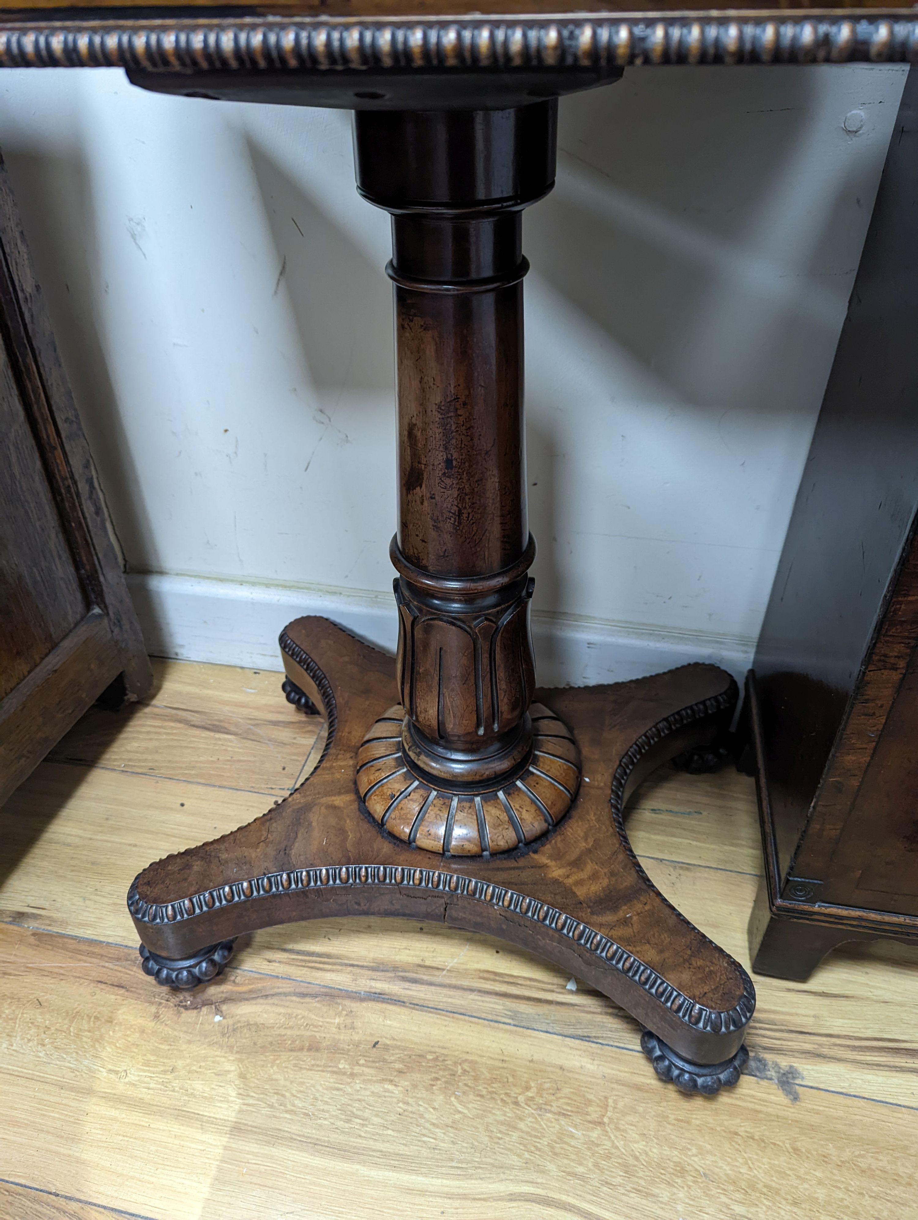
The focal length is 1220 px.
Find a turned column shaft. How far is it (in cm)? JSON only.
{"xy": [459, 420], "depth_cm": 90.3}
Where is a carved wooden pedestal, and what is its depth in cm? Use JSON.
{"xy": [464, 664], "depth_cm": 100.8}
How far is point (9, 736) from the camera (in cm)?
116.8
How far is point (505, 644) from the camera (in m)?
1.013
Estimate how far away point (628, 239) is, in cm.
106.7
